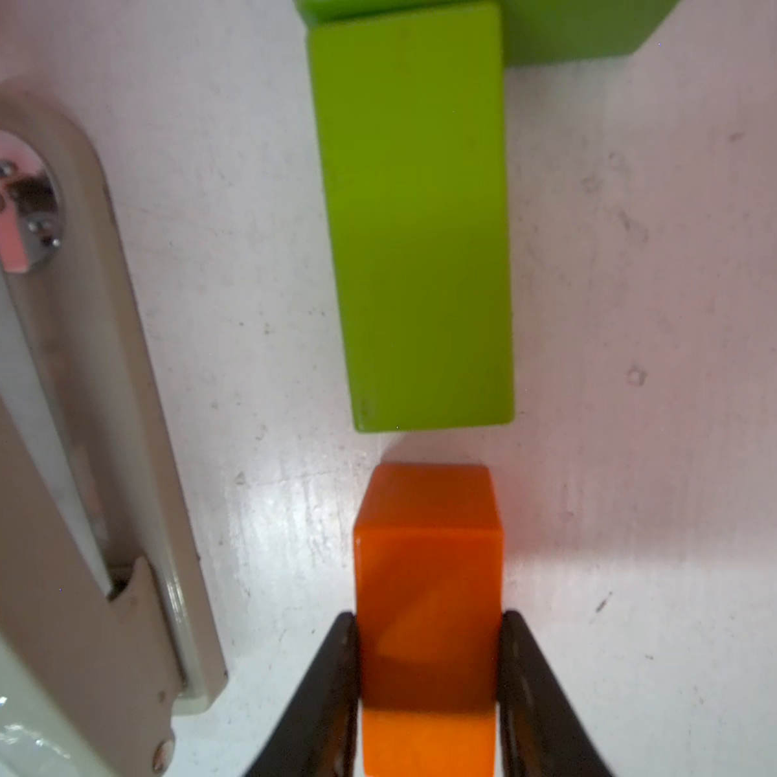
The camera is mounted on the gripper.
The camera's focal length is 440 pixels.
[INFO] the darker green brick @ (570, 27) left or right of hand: right
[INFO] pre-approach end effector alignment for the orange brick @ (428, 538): 0.3 centimeters to the left, 2.7 centimeters up
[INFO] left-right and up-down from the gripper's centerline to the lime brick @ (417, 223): 0.4 centimeters to the left, 7.9 centimeters up
